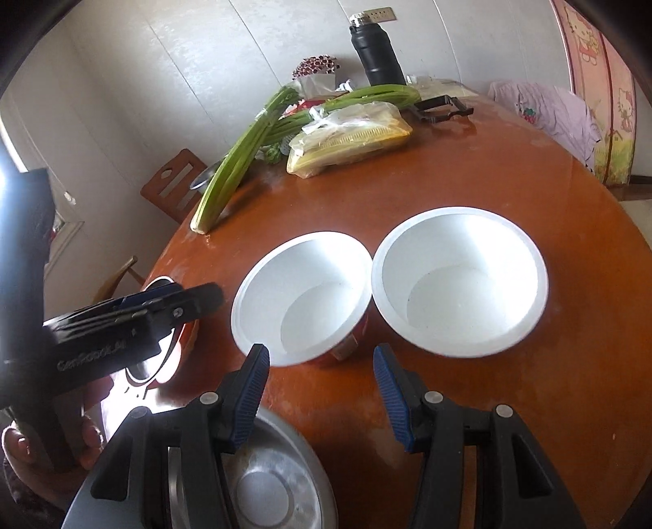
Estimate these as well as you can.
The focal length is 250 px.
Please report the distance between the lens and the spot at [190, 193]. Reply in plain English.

The spot at [190, 193] has a depth from the camera of 109.3 centimetres.

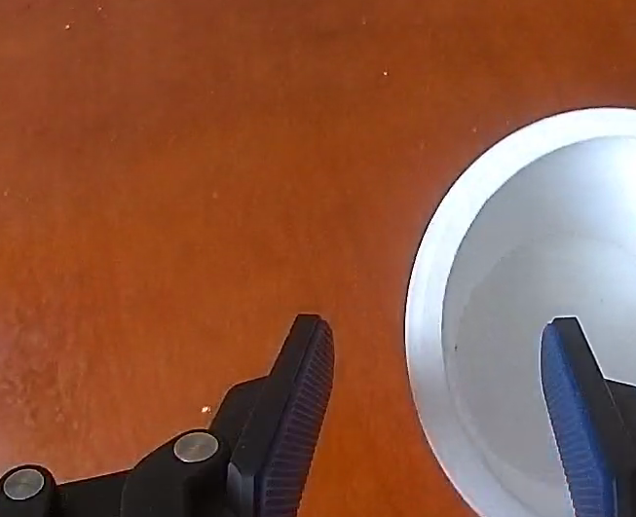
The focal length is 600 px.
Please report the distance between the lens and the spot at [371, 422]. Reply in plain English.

The spot at [371, 422] has a depth from the camera of 16.3 centimetres.

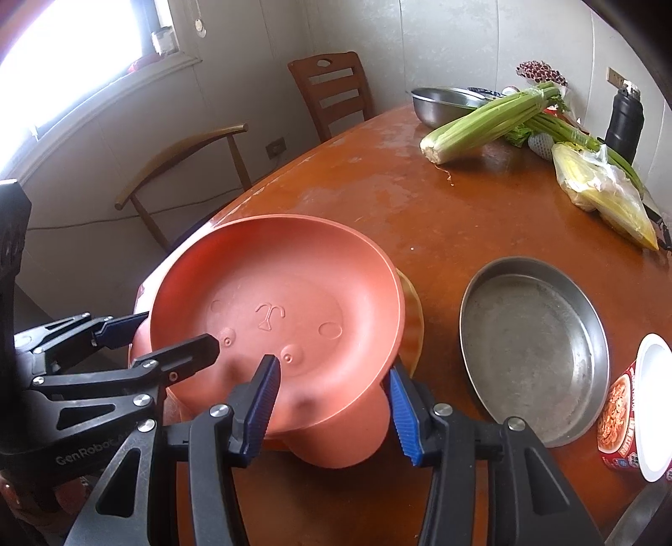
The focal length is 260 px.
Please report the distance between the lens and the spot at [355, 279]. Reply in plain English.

The spot at [355, 279] has a depth from the camera of 15.2 centimetres.

